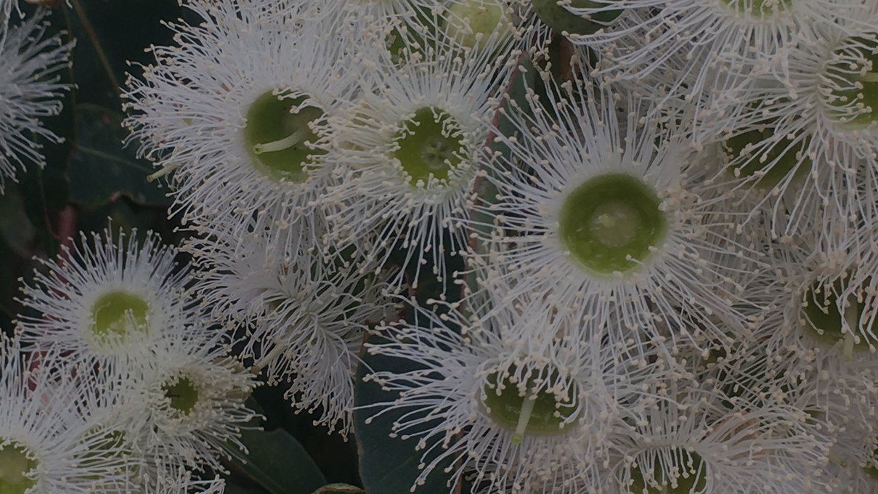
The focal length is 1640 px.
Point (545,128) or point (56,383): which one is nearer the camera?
Point (545,128), it seems.
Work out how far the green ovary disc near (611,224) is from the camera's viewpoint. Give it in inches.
It's roughly 6.8 inches from the lens.
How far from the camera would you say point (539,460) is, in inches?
The depth is 6.8 inches.
